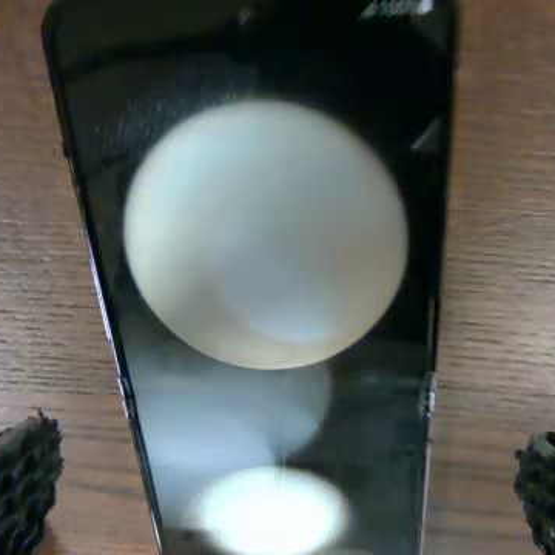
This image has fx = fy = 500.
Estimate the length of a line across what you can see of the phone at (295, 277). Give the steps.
Physical size ≈ 7.4 cm
Opposite edges: (94, 277), (440, 277)
Size in the image = 440 - 94 = 346 px
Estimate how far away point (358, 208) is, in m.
0.10
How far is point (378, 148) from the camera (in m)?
0.09
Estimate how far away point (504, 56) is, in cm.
9.1
